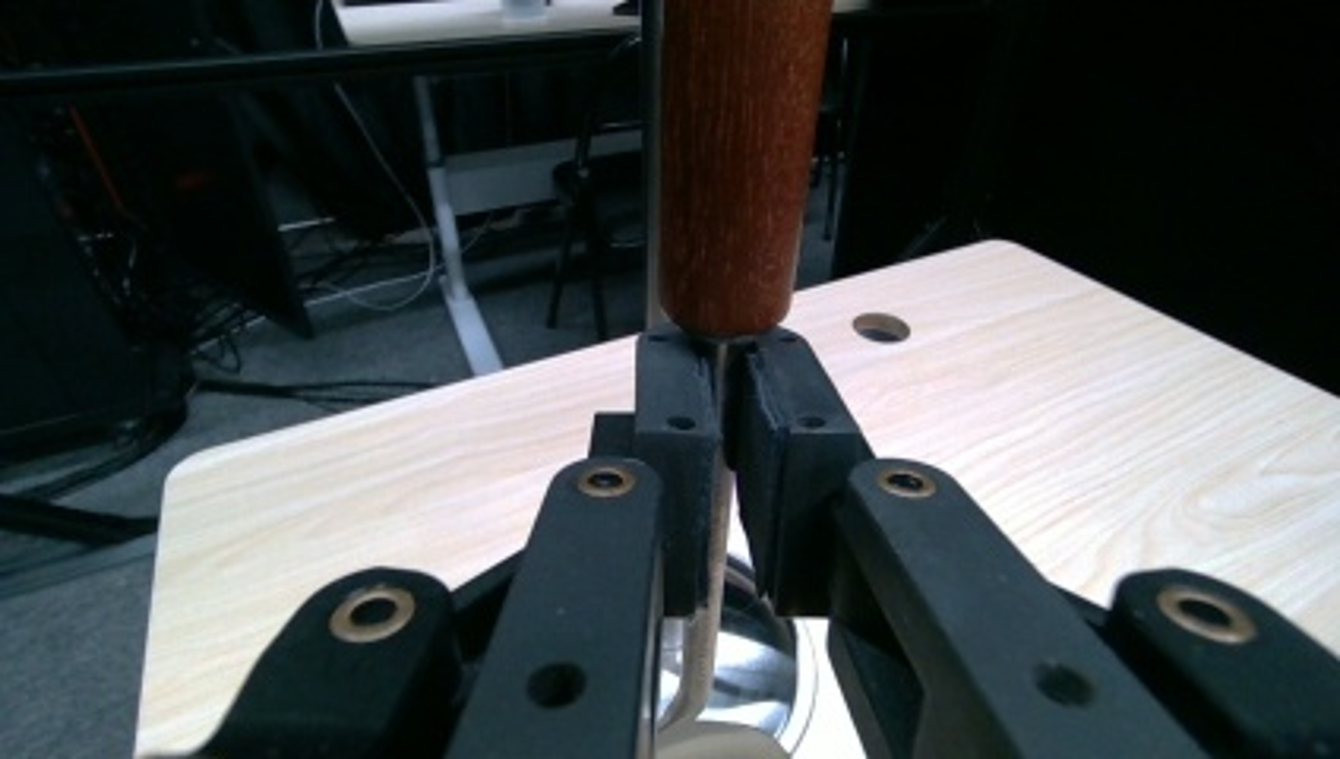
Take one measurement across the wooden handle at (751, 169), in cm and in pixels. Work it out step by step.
Actual span ≈ 1.9 cm
Edge pixels: (662, 169), (807, 169)
Span in the image = 807 − 662 = 145 px
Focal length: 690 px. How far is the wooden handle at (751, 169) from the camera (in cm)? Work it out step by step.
Distance = focal length × actual span ÷ span in the image = 690 × 1.9 ÷ 145 = 9.0 cm
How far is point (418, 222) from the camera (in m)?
2.12
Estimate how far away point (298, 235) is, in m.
2.12
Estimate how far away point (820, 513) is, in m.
0.08
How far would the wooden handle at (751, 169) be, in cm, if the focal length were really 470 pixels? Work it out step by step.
Distance = focal length × actual span ÷ span in the image = 470 × 1.9 ÷ 145 = 6.2 cm
